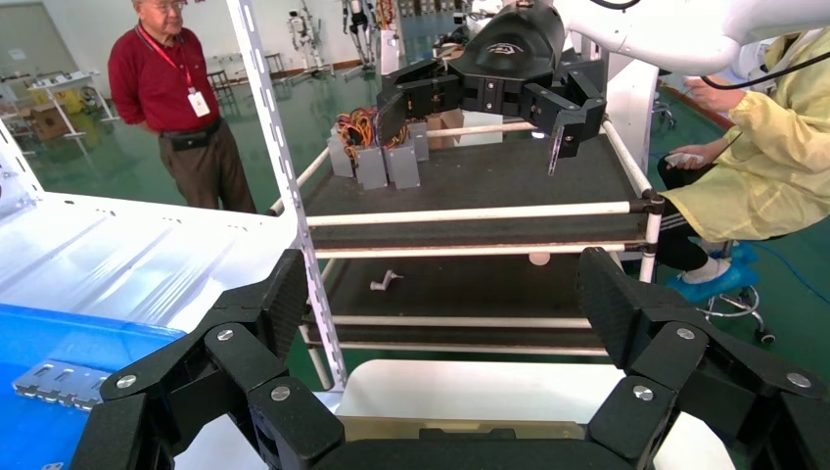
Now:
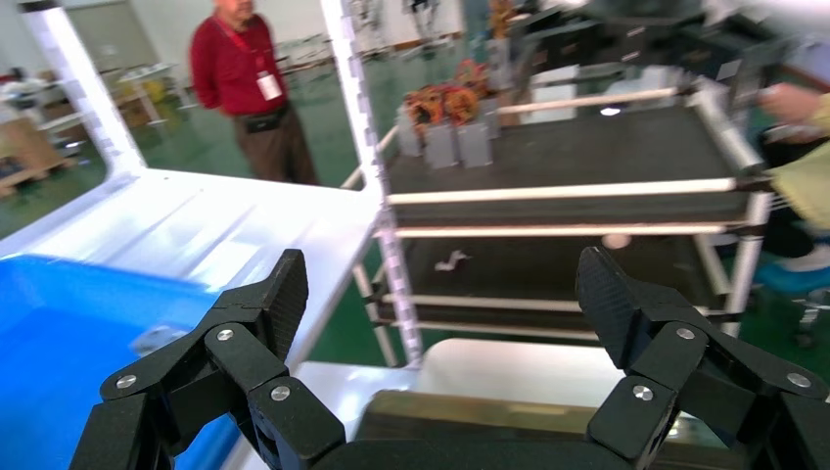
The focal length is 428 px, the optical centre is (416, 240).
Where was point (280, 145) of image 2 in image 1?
[210, 163]
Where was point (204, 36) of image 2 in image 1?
[125, 49]
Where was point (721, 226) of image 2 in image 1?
[623, 245]
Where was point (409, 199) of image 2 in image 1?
[341, 220]
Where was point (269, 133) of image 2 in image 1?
[198, 151]
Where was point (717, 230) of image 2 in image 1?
[621, 248]
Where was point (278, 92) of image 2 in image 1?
[207, 109]
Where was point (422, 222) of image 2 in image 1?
[354, 243]
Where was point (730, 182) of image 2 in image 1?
[630, 205]
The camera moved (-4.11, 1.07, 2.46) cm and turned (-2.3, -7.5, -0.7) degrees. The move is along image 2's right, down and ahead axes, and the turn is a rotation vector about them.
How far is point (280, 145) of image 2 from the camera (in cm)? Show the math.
In image 1: (210, 163)
Lens distortion: small
With the camera's turn undone = (210, 163) rotated by (2.3, 7.5, 0.7) degrees = (275, 147)
Shift in x = 275 - 280 = -5 px, too small to triangulate
Depth by eye ≈ 255.1 cm
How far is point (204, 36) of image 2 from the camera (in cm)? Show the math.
In image 1: (125, 49)
Lens distortion: small
With the camera's turn undone = (125, 49) rotated by (2.3, 7.5, 0.7) degrees = (199, 40)
Shift in x = 199 - 204 = -5 px, too small to triangulate
Depth by eye ≈ 217.7 cm
